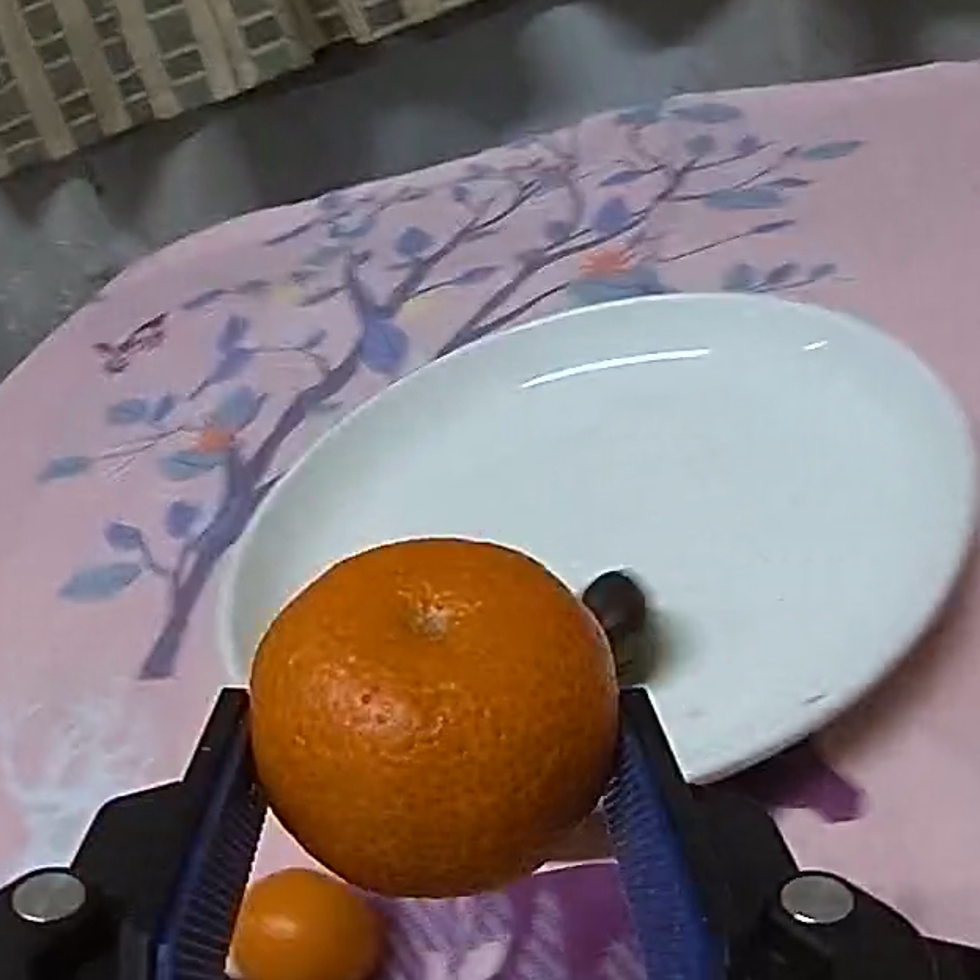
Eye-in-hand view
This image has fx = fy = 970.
Estimate how far from the lens the plate is. Report lengths in mm.
Answer:
338
Would you mind estimating how wide the orange fruit located at 434,688 is, in mm?
Answer:
42
